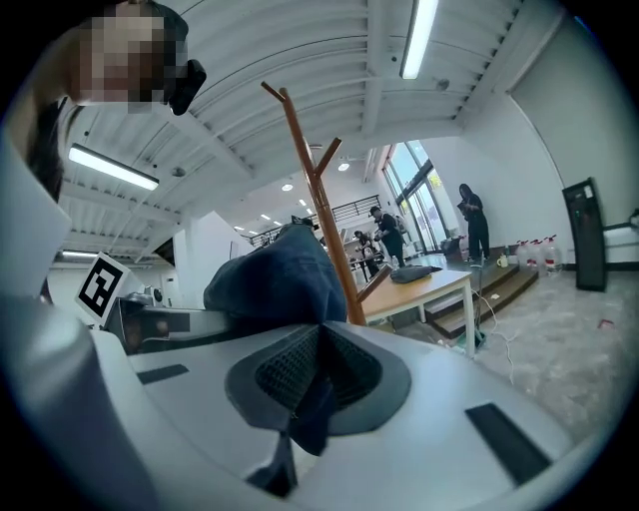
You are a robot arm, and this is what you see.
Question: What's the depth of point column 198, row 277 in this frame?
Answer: It's roughly 7.7ft from the lens.

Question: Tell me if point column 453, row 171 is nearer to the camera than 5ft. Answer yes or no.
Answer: no

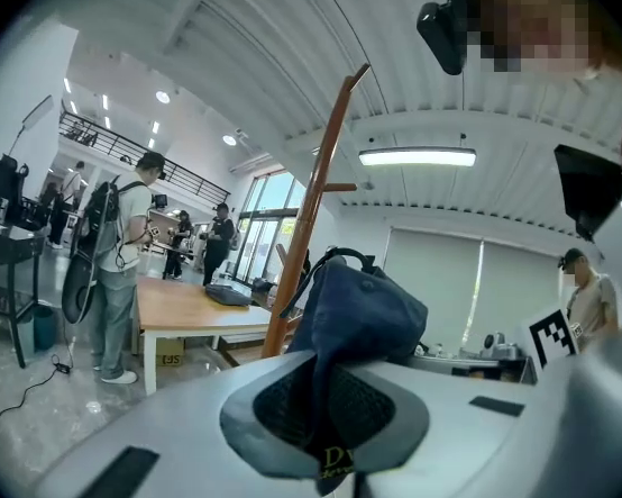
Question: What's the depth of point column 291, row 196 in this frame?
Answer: It's roughly 17.9ft from the lens.

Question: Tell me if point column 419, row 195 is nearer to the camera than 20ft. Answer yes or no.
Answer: yes

